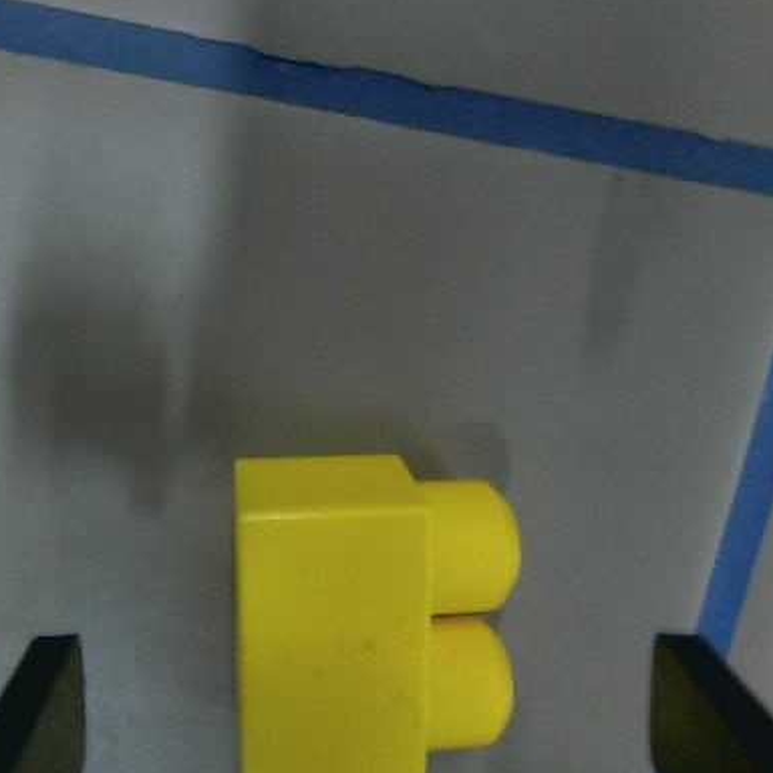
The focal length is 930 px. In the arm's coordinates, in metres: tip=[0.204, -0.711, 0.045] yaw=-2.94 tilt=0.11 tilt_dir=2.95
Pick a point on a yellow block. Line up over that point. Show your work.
Yellow block: at (357, 683)
Going straight down, the gripper lands at: (355, 594)
Offset right in the picture ≈ 0.001 m
Offset up in the picture ≈ -0.020 m
Picture right, in the arm's axes = (cos(yaw), sin(yaw)) = (cos(-2.94), sin(-2.94)) = (-0.980, -0.200)
Picture up, in the arm's axes = (-sin(yaw), cos(yaw)) = (0.200, -0.980)
Move = offset right × picture right + offset up × picture up = 0.001 × (-0.980, -0.200) + (-0.020) × (0.200, -0.980) = (-0.005, 0.019) m
New position = tip + move = (0.204, -0.711) + (-0.005, 0.019) = (0.199, -0.692) m
Length of the move = √((-0.005)² + 0.019²) = 0.01965 m
Already lined up (within 0.02 m)? 0.01965 < 0.02, so yes
